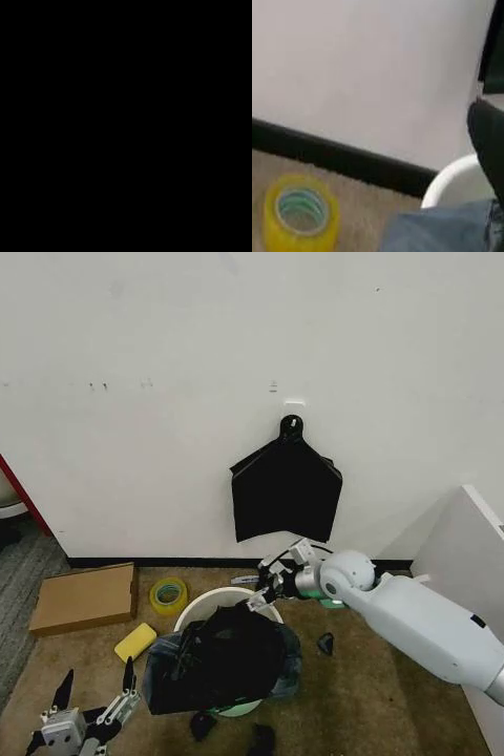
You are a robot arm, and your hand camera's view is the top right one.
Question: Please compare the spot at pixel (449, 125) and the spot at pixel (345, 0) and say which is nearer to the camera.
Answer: The spot at pixel (345, 0) is closer.

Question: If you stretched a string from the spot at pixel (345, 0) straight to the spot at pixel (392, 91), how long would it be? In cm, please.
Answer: It comes to 14.2 centimeters.

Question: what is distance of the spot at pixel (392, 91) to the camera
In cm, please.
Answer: I'd estimate 66.8 centimeters.

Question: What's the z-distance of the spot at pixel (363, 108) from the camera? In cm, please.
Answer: The depth is 68.1 centimeters.

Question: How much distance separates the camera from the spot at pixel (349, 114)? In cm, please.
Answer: Depth: 68.7 centimeters.

